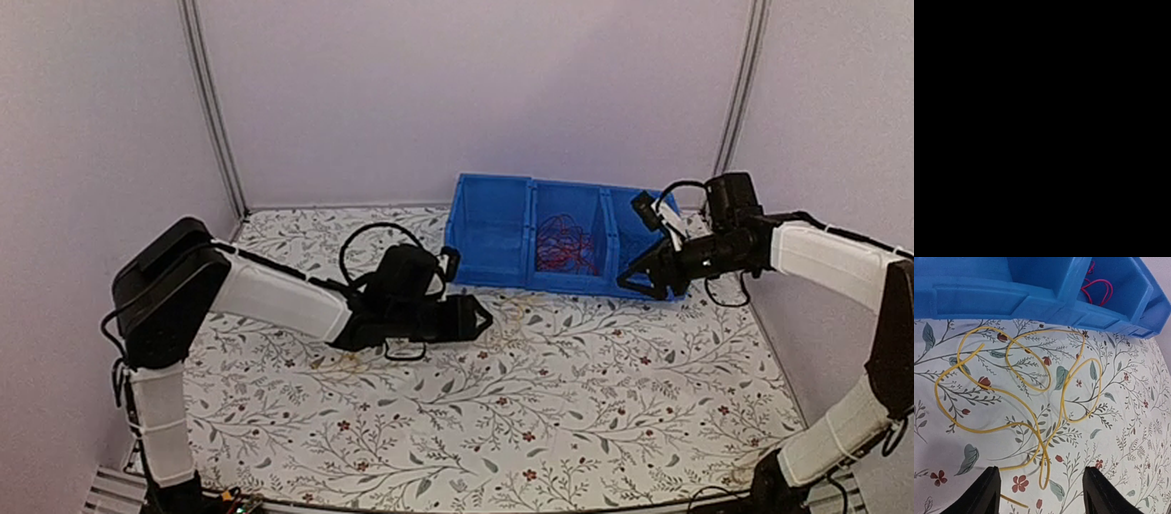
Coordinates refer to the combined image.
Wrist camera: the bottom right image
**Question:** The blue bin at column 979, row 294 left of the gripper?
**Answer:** Yes.

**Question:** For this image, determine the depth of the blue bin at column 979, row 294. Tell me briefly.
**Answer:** It's 11.6 cm away.

